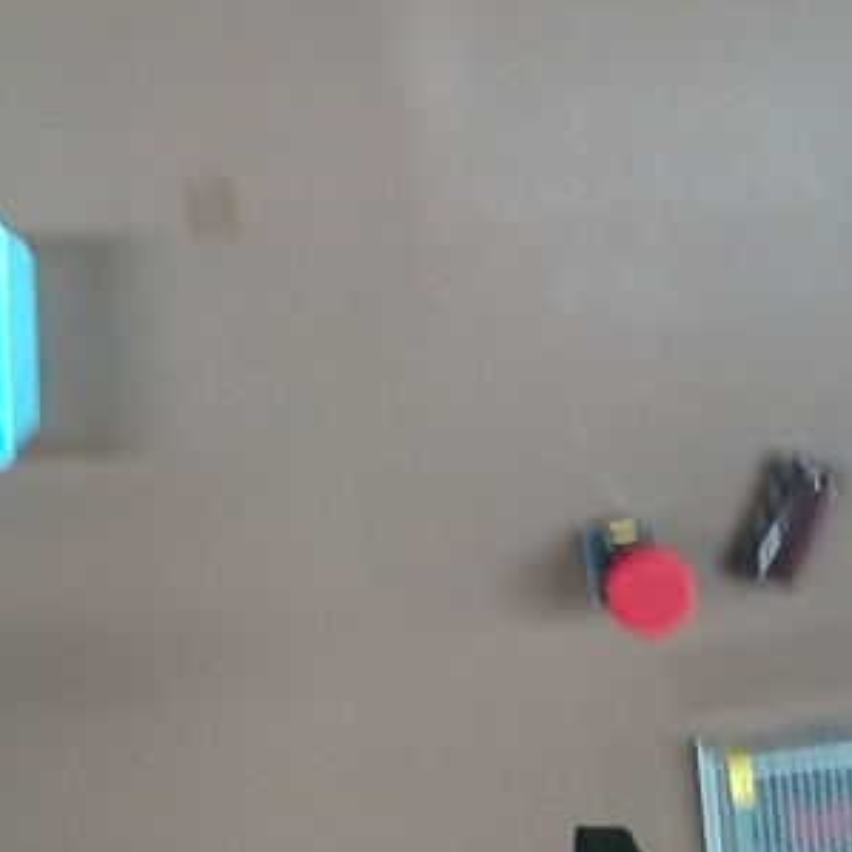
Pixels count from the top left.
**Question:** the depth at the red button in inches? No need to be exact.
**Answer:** around 19 inches

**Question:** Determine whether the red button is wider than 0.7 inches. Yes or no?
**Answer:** yes

